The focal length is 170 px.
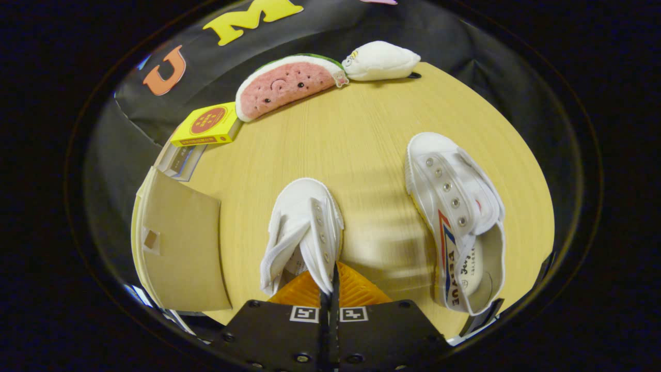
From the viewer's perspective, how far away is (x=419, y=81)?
31.4cm

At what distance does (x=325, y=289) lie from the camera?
0.309 ft

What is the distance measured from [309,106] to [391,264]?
40.2 centimetres

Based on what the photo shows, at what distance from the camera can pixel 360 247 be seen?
182 millimetres

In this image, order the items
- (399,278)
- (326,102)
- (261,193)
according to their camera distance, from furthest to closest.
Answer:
(326,102)
(261,193)
(399,278)

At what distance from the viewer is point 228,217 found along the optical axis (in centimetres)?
26.1

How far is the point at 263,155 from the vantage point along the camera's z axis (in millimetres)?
306

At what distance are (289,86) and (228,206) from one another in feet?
1.09

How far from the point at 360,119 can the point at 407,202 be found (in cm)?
19.4

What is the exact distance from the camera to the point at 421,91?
0.29 metres

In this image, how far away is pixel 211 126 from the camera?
35.2 cm

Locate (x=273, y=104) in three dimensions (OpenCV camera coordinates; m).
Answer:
(-0.154, -0.242, 0.342)

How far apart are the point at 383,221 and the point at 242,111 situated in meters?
0.43

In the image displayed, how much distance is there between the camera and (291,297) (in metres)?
0.08

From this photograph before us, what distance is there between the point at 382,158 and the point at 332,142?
9.3 cm

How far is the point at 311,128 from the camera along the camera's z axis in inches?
11.94

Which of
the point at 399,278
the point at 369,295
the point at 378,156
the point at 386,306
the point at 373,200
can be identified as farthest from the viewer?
the point at 378,156

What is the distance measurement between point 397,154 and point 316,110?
0.744 ft

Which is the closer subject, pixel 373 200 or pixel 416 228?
pixel 416 228

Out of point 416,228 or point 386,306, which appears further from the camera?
point 416,228

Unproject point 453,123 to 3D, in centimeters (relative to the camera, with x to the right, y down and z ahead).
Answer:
(21.6, -13.8, 22.2)

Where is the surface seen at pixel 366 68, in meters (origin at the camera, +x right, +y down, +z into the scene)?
(0.073, -0.320, 0.281)

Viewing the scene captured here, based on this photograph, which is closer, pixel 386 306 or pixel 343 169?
pixel 386 306
